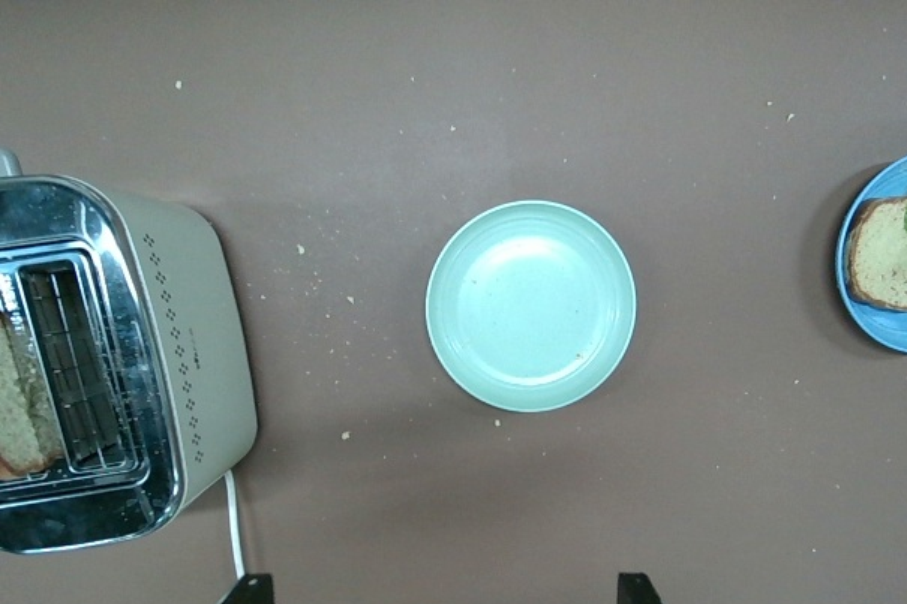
Input: If the image centre were the origin and the x-axis pointed left, would the toaster's x value be negative or positive?
Output: positive
Input: A vertical line starts at the photo's centre and slides sideways. To reach a side edge without ever crossing the toaster, which way should it slide, left or right?
Output: right
